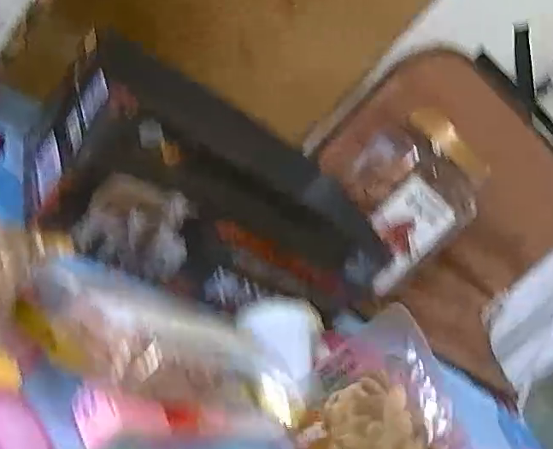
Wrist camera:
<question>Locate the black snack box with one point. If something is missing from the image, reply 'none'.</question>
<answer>(185, 199)</answer>
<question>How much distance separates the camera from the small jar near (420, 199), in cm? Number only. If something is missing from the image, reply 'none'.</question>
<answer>51.0</answer>
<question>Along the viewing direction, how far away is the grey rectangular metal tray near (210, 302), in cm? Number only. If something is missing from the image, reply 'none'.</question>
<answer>none</answer>
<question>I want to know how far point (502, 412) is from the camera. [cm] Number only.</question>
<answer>61.0</answer>
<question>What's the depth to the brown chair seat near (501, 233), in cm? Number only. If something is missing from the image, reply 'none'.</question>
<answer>70.5</answer>
